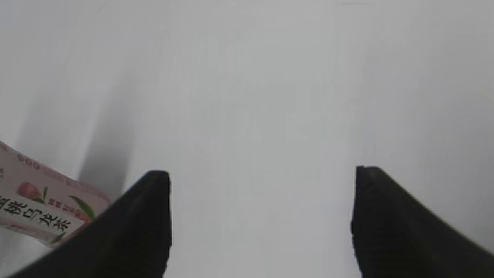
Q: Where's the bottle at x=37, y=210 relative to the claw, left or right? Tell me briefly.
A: Easy: left.
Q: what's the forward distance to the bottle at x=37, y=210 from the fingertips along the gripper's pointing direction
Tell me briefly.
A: Around 173 millimeters to go.
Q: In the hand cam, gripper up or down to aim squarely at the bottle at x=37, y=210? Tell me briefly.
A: Camera frame says down.
